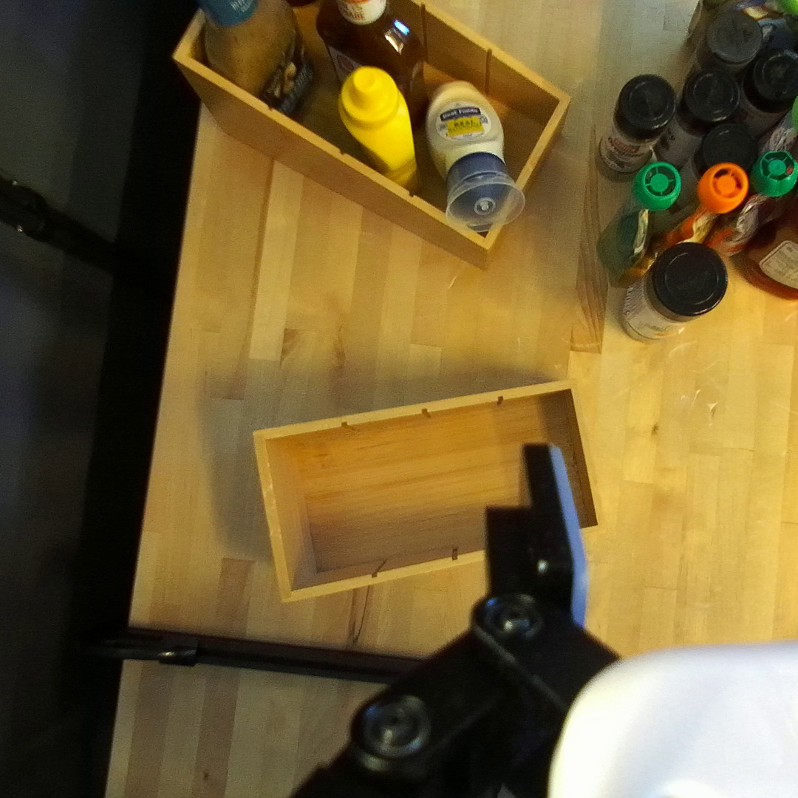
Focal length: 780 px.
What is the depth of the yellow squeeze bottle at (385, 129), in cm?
58.5
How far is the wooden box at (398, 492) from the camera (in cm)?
63.5
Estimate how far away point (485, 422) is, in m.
0.672
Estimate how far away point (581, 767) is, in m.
0.072
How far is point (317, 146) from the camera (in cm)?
60.0
